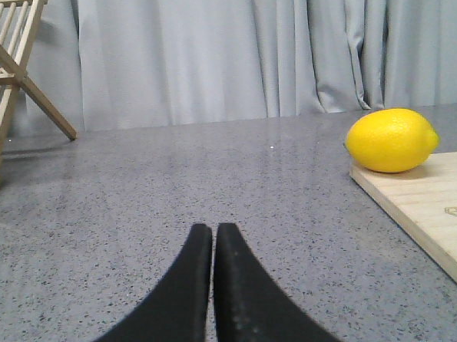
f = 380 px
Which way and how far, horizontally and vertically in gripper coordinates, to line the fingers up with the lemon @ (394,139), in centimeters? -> right by 17.9 cm, down by 5.5 cm
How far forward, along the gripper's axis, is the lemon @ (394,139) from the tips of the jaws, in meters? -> 0.250 m
